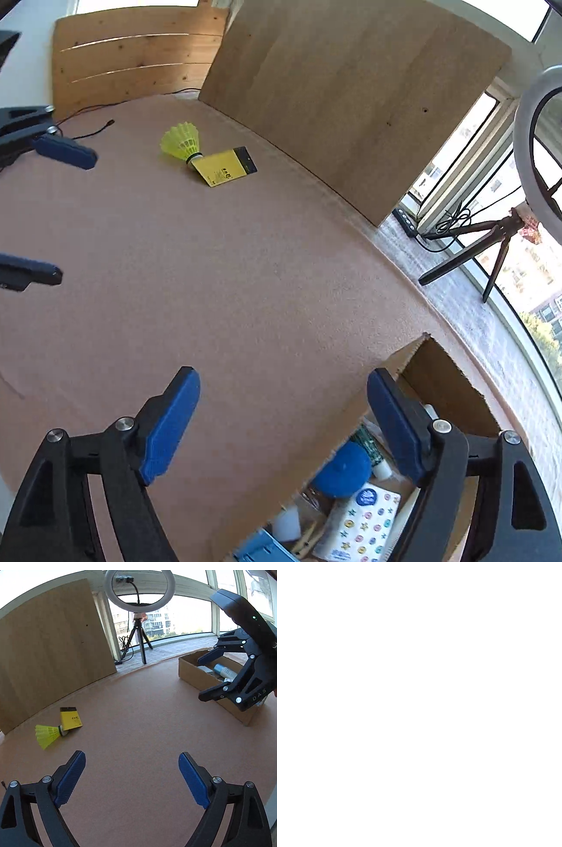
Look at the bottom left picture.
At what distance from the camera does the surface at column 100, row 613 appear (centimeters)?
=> 41.2 cm, roughly.
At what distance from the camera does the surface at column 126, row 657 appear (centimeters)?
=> 57.3 cm, roughly.
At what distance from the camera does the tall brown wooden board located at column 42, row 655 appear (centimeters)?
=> 31.7 cm, roughly.
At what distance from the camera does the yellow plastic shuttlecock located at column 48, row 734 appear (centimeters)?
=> 24.1 cm, roughly.
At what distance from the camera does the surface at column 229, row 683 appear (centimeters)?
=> 13.6 cm, roughly.
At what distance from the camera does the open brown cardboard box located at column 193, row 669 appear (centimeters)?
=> 31.1 cm, roughly.
